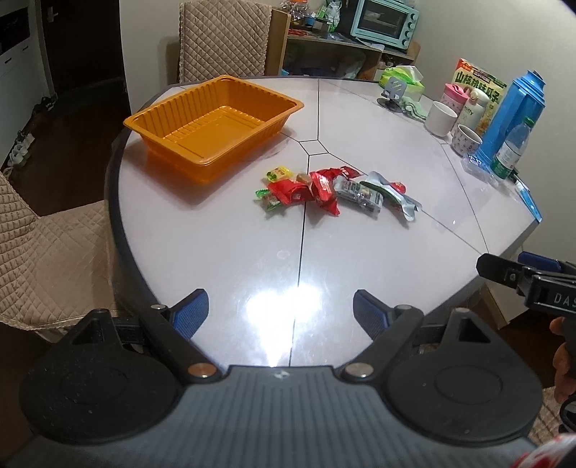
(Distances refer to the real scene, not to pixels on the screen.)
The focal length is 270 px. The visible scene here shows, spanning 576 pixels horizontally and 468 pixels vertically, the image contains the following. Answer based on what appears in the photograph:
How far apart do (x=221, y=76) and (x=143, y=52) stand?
103.5 centimetres

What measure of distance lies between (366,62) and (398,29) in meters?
0.33

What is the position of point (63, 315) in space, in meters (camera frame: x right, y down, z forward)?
(-0.574, 0.231, 0.505)

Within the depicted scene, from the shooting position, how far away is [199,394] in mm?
51

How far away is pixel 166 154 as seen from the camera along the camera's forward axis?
38.5cm

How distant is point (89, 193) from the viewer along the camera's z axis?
49.40 inches

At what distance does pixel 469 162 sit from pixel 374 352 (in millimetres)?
718

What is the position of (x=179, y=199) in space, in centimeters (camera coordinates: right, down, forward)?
(-15.3, -4.2, 38.1)

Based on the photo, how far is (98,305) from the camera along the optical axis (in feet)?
1.80

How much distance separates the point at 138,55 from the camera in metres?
1.09

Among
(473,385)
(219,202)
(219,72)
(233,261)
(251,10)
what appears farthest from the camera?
(219,72)

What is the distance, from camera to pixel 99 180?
1325 mm

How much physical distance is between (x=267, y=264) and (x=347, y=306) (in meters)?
0.11

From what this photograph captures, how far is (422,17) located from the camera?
3.508 ft

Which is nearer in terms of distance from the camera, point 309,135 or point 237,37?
point 309,135

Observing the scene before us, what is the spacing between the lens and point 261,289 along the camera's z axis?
31.6 cm

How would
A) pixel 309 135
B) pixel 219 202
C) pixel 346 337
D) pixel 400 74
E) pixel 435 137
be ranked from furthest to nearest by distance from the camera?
pixel 400 74 → pixel 435 137 → pixel 309 135 → pixel 219 202 → pixel 346 337

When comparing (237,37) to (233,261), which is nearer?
(233,261)

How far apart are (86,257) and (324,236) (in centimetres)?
66.8

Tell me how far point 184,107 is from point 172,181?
18.4 cm

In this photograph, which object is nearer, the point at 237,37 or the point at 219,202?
the point at 219,202

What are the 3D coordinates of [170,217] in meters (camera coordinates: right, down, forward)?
(-0.158, -0.015, 0.360)

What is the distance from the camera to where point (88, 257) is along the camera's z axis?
620mm
